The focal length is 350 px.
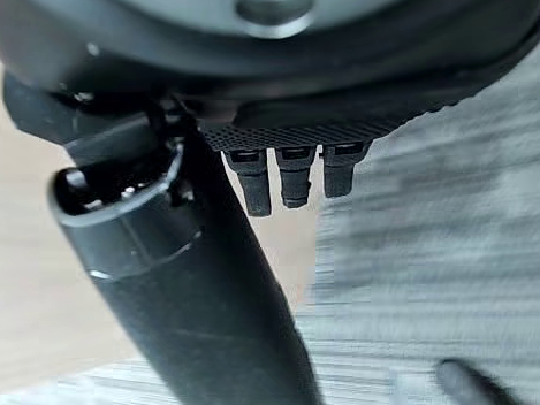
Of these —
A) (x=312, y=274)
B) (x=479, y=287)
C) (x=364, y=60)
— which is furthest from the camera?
(x=312, y=274)

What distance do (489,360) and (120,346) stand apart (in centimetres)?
53.9

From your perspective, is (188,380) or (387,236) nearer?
(188,380)

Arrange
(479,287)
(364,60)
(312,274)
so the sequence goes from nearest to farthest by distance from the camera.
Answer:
1. (364,60)
2. (479,287)
3. (312,274)

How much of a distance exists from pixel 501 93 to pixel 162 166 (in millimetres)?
661

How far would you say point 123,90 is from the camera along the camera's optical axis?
5.7 cm

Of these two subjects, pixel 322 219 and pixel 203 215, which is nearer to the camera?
pixel 203 215

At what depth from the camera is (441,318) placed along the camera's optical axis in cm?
56.7

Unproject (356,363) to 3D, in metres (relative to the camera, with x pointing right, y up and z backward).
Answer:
(0.159, -0.297, -0.623)

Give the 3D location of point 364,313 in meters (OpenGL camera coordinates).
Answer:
(0.172, -0.204, -0.626)

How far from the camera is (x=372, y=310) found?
2.036 feet

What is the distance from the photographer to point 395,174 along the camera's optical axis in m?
0.633

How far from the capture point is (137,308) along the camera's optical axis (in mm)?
60

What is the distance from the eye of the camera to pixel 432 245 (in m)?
0.589

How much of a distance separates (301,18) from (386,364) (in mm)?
664

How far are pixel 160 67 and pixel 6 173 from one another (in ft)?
0.743

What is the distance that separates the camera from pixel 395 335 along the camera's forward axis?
0.597m

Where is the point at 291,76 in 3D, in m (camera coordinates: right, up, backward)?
(0.003, 0.018, -0.054)

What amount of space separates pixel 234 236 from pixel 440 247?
59.4cm

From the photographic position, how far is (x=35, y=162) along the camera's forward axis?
233 mm

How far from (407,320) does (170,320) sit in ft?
2.019

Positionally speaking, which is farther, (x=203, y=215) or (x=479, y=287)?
(x=479, y=287)

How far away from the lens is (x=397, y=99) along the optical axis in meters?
0.063
